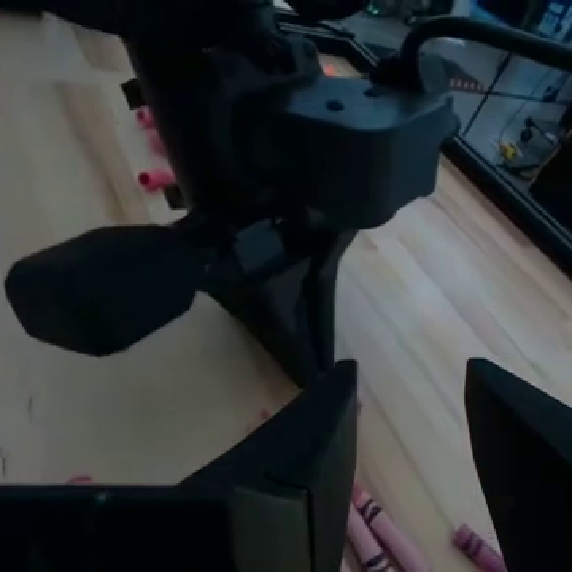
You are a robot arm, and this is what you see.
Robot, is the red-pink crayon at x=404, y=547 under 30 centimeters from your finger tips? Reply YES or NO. YES.
